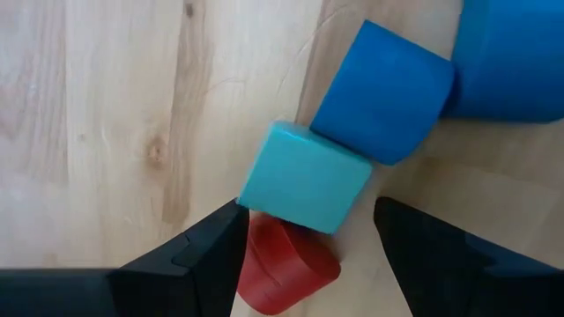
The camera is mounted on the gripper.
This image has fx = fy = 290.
Gripper needs to line up with the red block located at (282, 269). Right or left? left
Would the light blue cube located at (305, 179) be close enough for the gripper fingertips to reach if they can move at most 70 millimetres in a straight line? yes
Toward the red block located at (282, 269) in the image: is the light blue cube located at (305, 179) moved up or down? down
